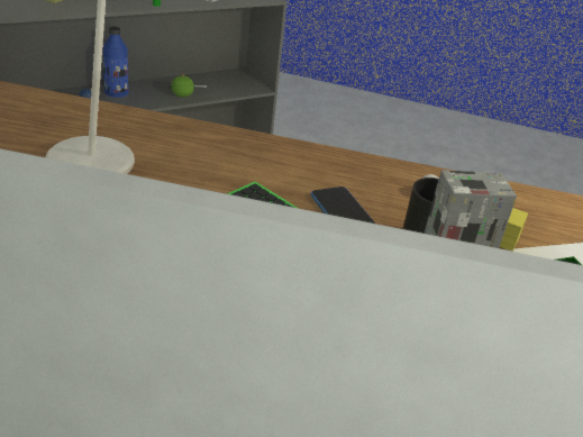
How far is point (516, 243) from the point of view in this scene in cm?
117.6

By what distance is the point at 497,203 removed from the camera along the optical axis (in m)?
1.001

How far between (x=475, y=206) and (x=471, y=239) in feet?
0.196

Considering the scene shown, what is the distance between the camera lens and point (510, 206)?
1006 mm

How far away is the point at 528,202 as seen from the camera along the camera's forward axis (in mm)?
1314

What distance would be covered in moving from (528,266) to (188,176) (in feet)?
2.825

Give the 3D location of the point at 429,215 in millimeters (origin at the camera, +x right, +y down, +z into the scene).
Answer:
(209, -5, 1076)

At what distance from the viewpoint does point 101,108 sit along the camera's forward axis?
4.669 feet

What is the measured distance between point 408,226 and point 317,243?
0.674 metres

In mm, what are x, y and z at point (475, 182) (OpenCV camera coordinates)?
(263, -51, 1014)

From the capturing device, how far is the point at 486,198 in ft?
3.259

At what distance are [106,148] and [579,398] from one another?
0.953 m

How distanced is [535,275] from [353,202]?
771 millimetres

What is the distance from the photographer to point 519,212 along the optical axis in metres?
1.183

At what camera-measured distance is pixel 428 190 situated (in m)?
1.160

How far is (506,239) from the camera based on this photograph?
1172 millimetres

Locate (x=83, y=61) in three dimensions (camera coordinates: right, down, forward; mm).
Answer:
(-599, -455, 2128)
